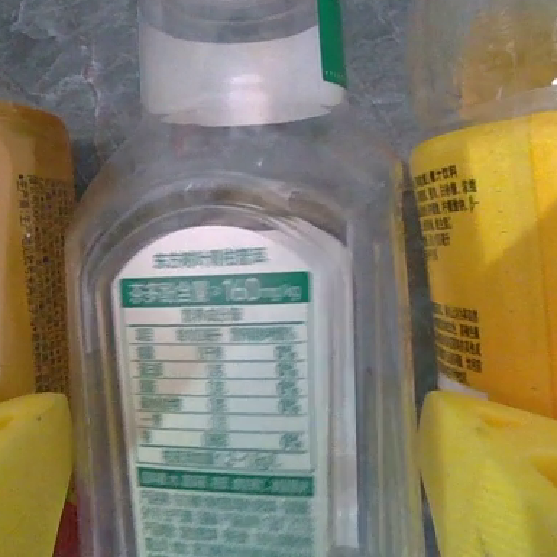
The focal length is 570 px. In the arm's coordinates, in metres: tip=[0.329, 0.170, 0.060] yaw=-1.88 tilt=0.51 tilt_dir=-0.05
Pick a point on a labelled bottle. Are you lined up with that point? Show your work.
Labelled bottle: at (240, 317)
Spot straight below the gripper: (246, 417)
Gap right in the picture ≈ 0.000 m
Gap up in the picture ≈ 0.018 m
Picture right, in the arm's axes = (cos(yaw), sin(yaw)) = (cos(-1.88), sin(-1.88)) = (-0.304, -0.953)
Picture up, in the arm's axes = (-sin(yaw), cos(yaw)) = (0.953, -0.304)
Move = gap right * picture right + gap up * picture up = 0.000 * (-0.304, -0.953) + 0.018 * (0.953, -0.304) = (0.017, -0.005) m
Target = tip + move = (0.329, 0.170) + (0.017, -0.005) = (0.346, 0.165) m
Distance to move = sqrt(0.017^2 + (-0.005)^2) = 0.018 m
Lined up (within 0.02 m)? 0.018 < 0.02, so yes
